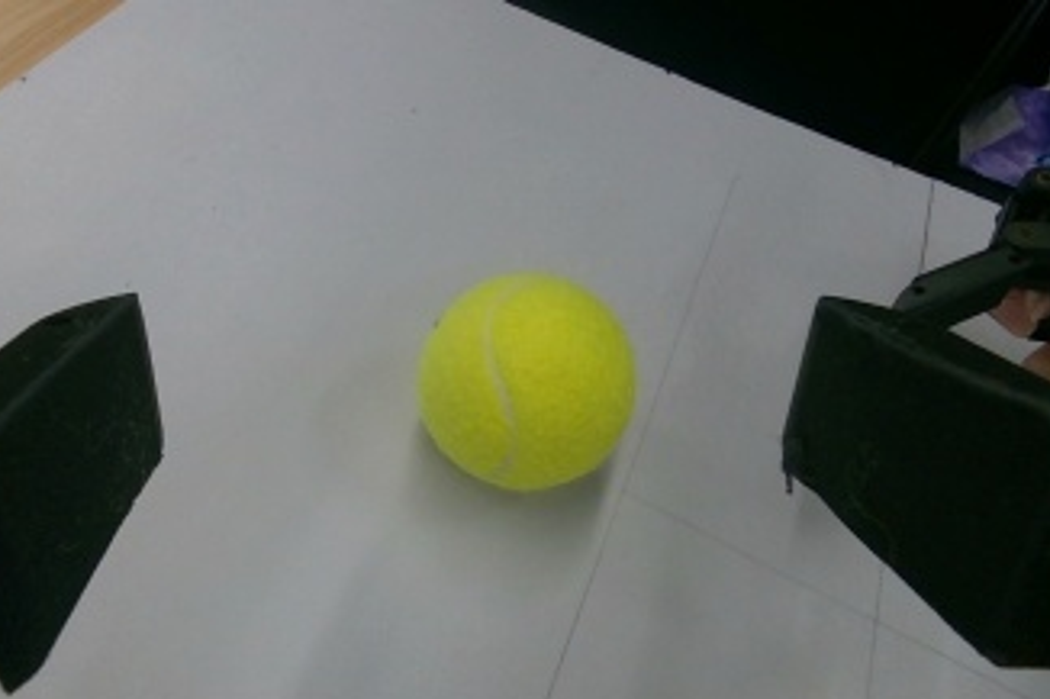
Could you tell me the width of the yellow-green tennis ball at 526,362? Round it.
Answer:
6 cm
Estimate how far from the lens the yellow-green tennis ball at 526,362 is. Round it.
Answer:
19 cm
